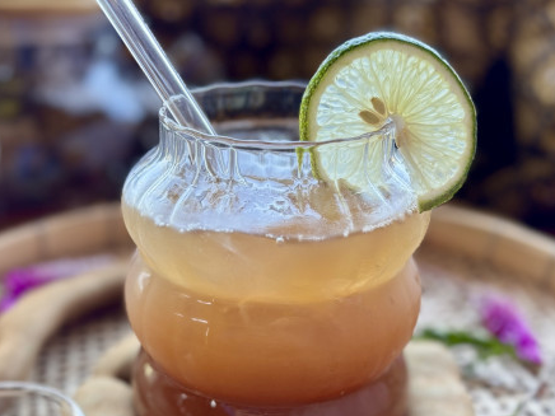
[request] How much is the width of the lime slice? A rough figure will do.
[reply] roughly 2 inches
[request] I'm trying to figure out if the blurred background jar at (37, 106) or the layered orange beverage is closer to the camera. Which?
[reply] the layered orange beverage
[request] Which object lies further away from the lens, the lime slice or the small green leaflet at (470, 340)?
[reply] the small green leaflet
